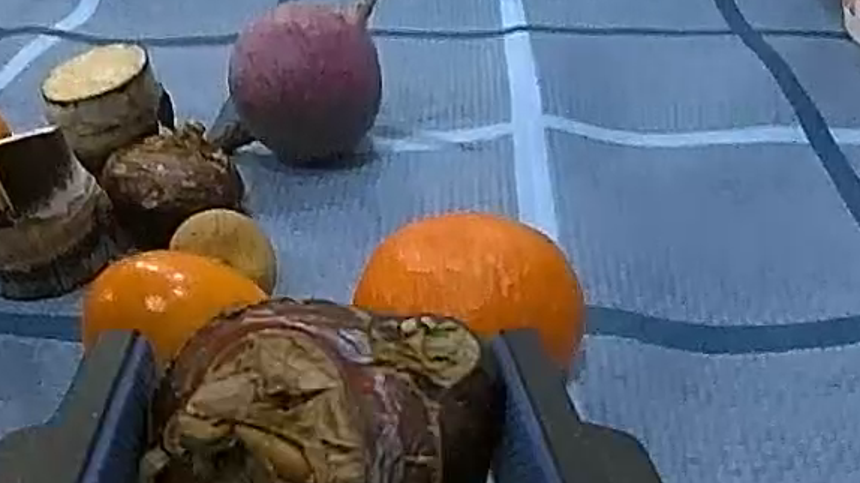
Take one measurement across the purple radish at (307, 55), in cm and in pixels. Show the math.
Actual span: about 4.4 cm
Edge pixels: (237, 42), (379, 70)
Apparent span = sqrt((379 - 237)^2 + (70 - 42)^2) = 145 px
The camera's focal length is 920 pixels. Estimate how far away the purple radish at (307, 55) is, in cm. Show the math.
Distance = focal length * actual span / apparent span = 920 * 4.4 / 145 = 27.9 cm
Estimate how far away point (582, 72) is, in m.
0.34
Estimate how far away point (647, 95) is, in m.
0.32
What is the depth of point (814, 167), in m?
0.26
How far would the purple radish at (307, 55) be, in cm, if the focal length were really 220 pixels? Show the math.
Distance = focal length * actual span / apparent span = 220 * 4.4 / 145 = 6.7 cm
